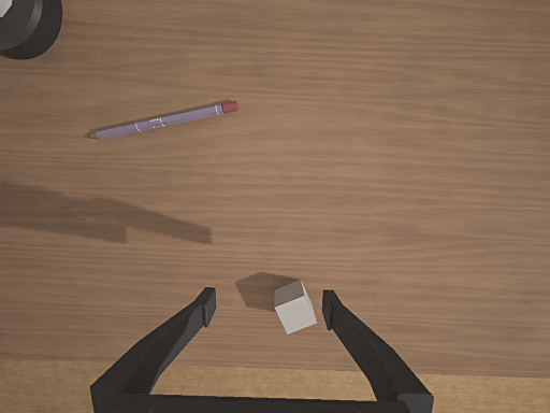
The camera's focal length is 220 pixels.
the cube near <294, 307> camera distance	20.7 centimetres
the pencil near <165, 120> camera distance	20.3 centimetres
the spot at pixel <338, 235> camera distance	22.8 centimetres
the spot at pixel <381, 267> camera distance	23.3 centimetres
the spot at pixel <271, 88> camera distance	20.6 centimetres
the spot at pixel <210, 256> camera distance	23.2 centimetres
